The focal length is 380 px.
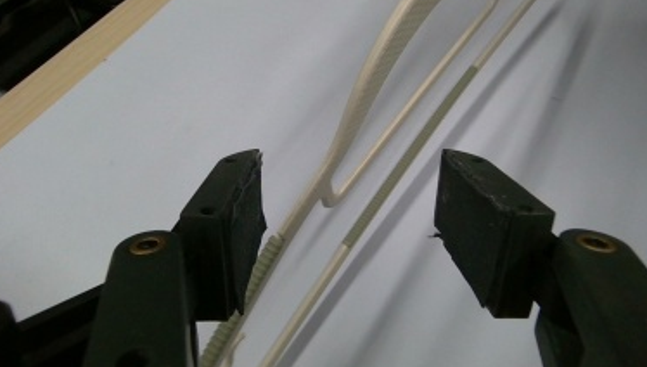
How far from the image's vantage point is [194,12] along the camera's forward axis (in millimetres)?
377

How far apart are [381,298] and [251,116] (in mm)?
168

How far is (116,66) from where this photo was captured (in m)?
0.353

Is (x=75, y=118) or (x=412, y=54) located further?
(x=75, y=118)

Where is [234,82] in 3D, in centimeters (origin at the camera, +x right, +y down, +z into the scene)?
(-7.5, -8.5, 31.6)

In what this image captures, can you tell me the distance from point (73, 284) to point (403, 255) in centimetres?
21.2

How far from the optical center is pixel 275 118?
288 mm

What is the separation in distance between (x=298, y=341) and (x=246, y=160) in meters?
0.138

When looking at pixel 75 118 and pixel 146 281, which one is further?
pixel 75 118

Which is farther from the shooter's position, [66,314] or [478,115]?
[478,115]

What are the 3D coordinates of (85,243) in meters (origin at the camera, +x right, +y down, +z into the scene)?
(-0.163, 0.041, 0.258)

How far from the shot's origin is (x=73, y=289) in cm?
24.2

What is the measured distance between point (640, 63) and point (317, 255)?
0.886 ft

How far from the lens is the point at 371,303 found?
20.9cm

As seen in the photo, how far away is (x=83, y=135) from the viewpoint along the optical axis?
12.31 inches

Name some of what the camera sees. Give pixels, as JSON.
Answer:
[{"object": "hanger", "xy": [376, 68]}]

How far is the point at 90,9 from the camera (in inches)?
35.38

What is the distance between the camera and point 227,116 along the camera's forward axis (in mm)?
297
